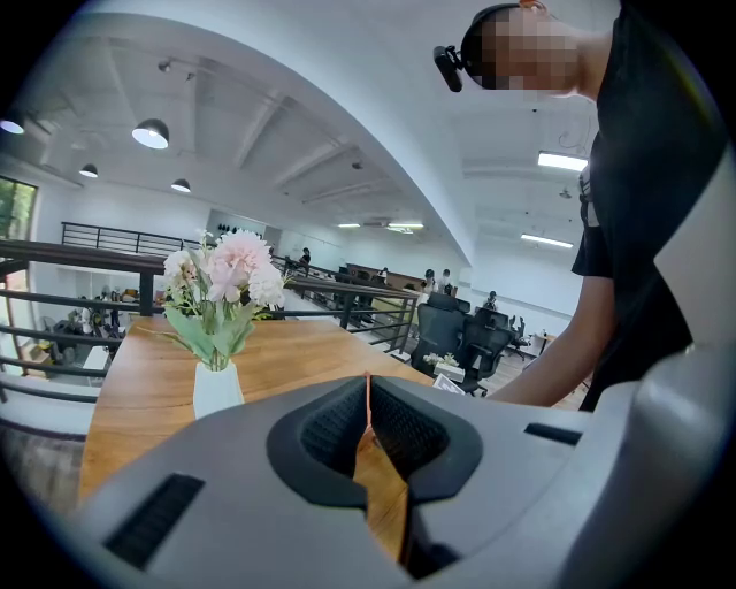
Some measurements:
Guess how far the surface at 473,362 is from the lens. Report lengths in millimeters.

1623

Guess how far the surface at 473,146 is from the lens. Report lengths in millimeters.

2117

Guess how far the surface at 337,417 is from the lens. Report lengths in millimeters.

78

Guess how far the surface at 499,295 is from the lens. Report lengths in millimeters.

4451

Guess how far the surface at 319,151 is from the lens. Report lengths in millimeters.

3097

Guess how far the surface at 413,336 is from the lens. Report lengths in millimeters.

3150

